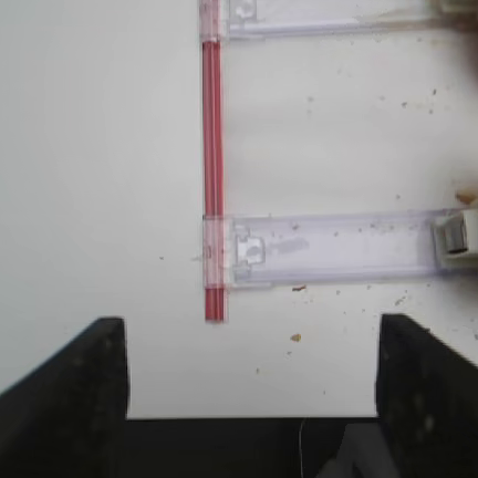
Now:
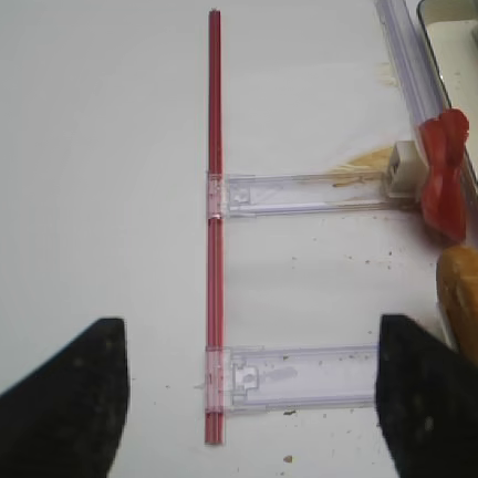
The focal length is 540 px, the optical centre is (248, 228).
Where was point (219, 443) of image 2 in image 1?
[221, 320]
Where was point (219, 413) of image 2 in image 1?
[220, 289]
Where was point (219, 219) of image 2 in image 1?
[216, 43]
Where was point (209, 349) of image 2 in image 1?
[207, 217]
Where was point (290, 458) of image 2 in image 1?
[298, 337]
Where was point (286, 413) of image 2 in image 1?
[294, 289]
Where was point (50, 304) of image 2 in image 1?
[16, 158]
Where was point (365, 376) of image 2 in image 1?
[388, 249]
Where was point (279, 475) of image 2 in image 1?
[285, 354]
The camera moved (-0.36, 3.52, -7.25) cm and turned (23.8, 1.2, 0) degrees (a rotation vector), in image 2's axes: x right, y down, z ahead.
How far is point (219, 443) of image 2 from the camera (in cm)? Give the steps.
Same point in image 1: (221, 320)
Lens distortion: small
With the camera's turn undone = (221, 320) rotated by (-23.8, -1.2, 0) degrees = (204, 585)
Shift in y = 585 - 443 = 142 px
Pixels from centre = 585 - 228 = 357 px
Depth = (focal length * move down - pixels from centre * move ahead) / shift = (540 * 3.52 - 357 * (-7.25)) / 142 = (1900.8 - (-2588.25)) / 142 = 4489.05 / 142 = 31.6 cm
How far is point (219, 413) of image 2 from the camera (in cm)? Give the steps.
Same point in image 1: (220, 289)
Lens distortion: small
With the camera's turn undone = (220, 289) rotated by (-23.8, -1.2, 0) degrees = (203, 543)
Shift in y = 543 - 413 = 130 px
Pixels from centre = 543 - 228 = 315 px
Depth = (focal length * move down - pixels from centre * move ahead) / shift = (540 * 3.52 - 315 * (-7.25)) / 130 = (1900.8 - (-2283.75)) / 130 = 4184.55 / 130 = 32.2 cm
